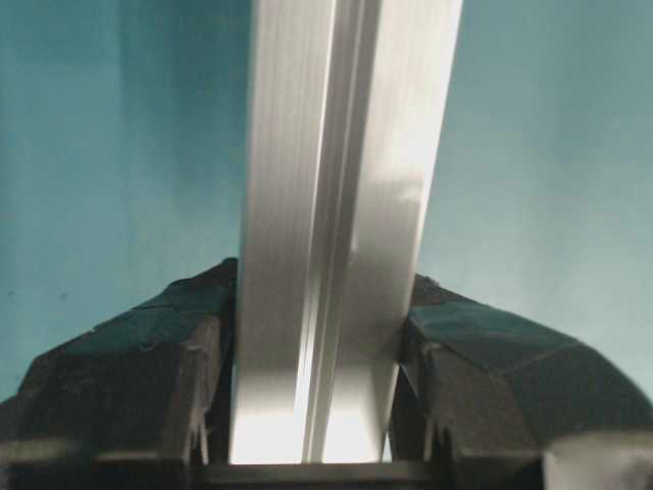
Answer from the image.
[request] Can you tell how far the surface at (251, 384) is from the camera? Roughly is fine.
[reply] 12 centimeters
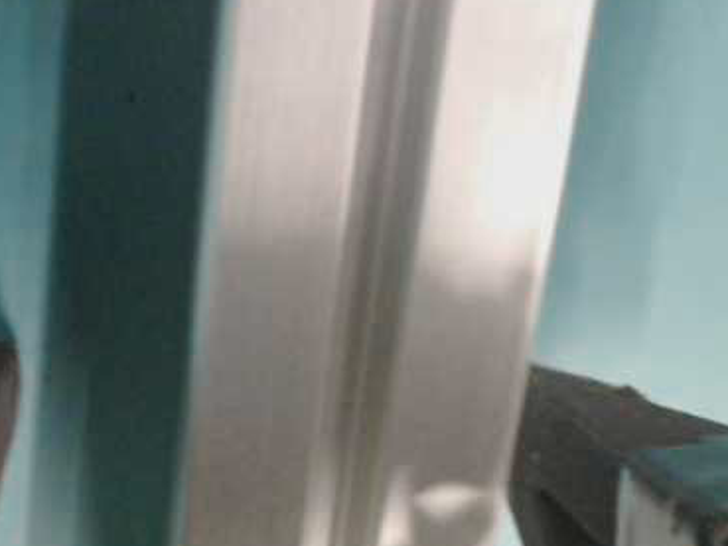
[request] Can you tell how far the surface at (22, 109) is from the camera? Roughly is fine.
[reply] 14 centimeters
